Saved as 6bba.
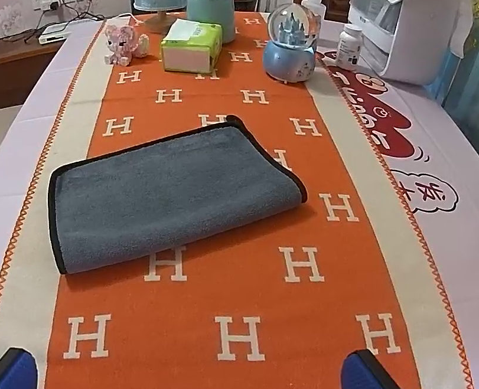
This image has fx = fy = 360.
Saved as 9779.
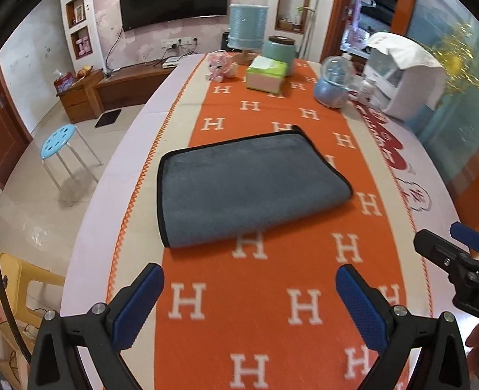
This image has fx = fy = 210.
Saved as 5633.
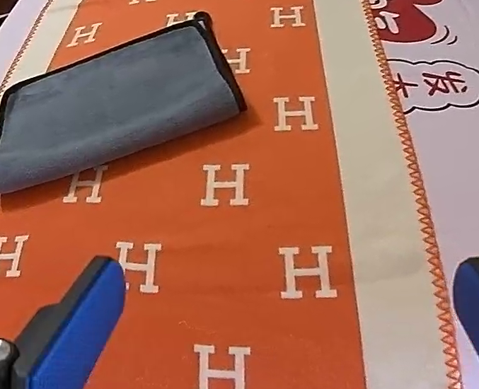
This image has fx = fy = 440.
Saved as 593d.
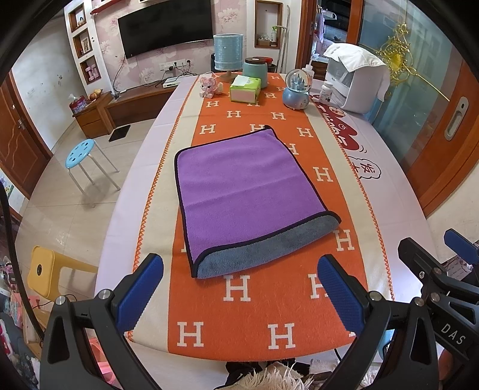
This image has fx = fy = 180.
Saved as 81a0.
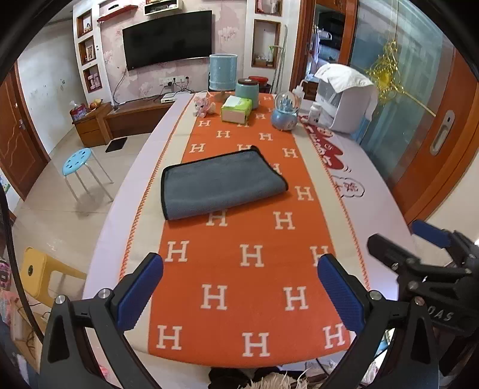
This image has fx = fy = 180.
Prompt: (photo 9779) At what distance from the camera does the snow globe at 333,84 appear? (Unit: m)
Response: about 0.451 m

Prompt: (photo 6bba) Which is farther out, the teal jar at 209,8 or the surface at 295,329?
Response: the teal jar at 209,8

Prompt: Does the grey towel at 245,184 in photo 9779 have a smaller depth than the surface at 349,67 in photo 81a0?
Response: yes

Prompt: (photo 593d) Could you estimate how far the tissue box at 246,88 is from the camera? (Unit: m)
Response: about 0.567 m

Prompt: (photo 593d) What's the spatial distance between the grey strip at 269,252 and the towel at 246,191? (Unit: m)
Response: about 0.140 m

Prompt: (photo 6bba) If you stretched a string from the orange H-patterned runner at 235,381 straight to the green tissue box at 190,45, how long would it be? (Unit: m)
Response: about 0.579 m

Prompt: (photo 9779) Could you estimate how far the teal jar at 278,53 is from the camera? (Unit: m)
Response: about 0.531 m

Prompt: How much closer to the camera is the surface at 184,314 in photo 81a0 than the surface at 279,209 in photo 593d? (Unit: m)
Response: 0.092 m

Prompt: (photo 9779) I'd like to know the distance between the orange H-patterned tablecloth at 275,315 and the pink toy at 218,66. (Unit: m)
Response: about 0.623 m

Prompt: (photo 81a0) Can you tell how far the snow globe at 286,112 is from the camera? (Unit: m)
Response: about 0.608 m

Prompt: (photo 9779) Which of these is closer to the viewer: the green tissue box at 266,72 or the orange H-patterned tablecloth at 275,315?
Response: the orange H-patterned tablecloth

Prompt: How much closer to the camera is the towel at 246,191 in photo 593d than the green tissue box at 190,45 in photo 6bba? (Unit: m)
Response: 0.260 m

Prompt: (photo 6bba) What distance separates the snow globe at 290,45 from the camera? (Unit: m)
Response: about 0.642 m

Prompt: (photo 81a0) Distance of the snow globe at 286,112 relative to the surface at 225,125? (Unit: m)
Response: about 0.237 m

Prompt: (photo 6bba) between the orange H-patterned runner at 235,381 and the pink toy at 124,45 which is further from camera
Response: the pink toy

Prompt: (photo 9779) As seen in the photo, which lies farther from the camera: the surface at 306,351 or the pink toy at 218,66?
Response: the pink toy at 218,66

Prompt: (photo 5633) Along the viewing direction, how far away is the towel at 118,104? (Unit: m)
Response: about 0.469 m

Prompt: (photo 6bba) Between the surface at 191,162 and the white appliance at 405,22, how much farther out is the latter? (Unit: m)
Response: about 0.151 m

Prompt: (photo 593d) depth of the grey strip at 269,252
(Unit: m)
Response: about 0.309 m

